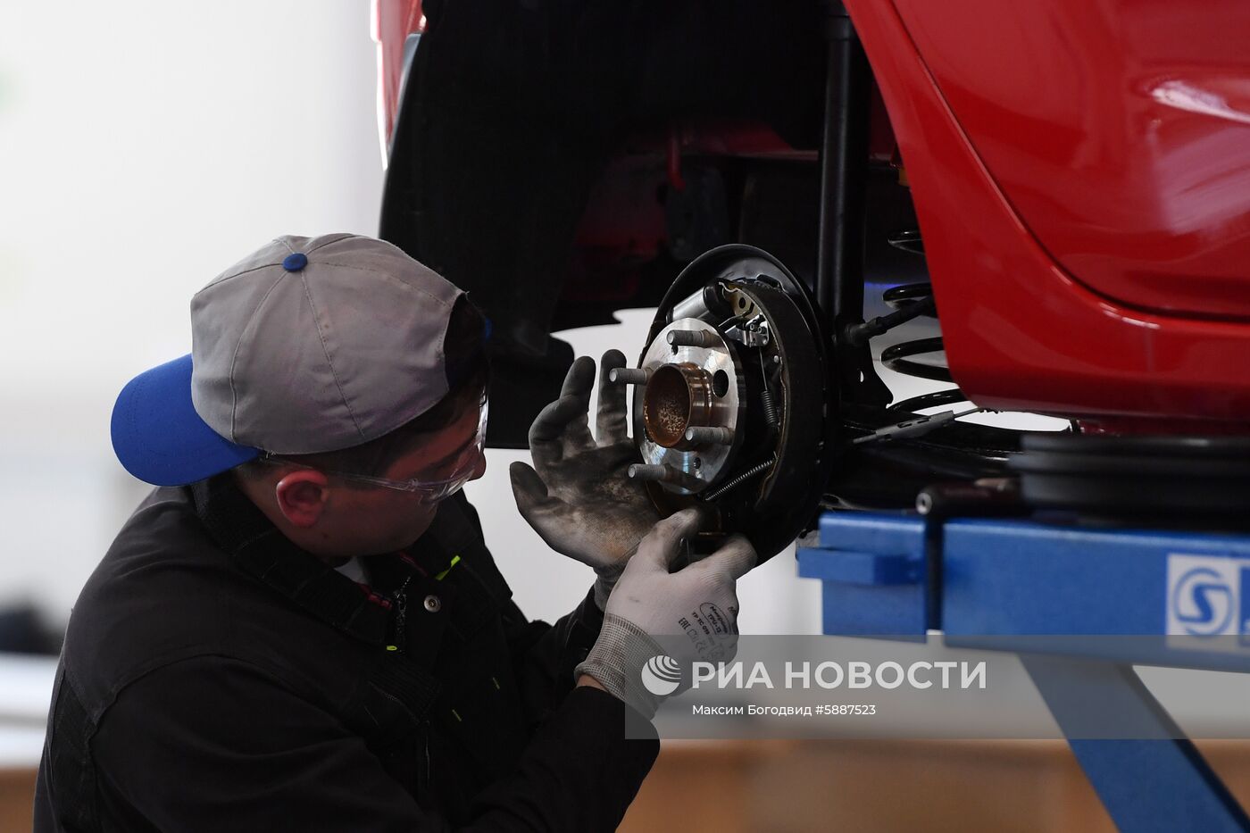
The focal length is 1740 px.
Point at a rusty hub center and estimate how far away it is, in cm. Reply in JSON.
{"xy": [677, 403], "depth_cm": 132.9}
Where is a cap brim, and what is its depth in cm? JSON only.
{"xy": [169, 430], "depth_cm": 123.3}
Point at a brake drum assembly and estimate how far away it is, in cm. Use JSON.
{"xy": [735, 398], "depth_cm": 126.7}
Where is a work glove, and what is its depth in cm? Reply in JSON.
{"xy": [587, 476], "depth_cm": 140.4}
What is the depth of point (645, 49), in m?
1.464
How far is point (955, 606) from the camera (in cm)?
112.5
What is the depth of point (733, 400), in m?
1.269
